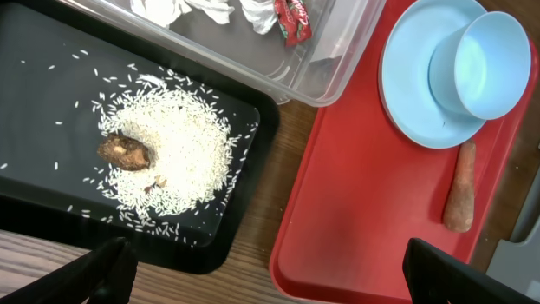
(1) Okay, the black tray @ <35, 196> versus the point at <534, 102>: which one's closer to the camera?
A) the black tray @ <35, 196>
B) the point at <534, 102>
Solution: A
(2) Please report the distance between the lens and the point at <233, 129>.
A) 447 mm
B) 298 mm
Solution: B
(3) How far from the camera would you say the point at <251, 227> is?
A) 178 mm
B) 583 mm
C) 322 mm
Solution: C
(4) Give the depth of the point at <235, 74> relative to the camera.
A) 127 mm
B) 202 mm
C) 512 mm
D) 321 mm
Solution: B
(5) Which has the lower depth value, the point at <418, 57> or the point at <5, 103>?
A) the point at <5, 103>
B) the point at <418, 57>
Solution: A
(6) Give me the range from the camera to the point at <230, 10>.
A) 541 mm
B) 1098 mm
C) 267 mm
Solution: C
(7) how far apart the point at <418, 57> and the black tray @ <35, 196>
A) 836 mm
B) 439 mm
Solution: B
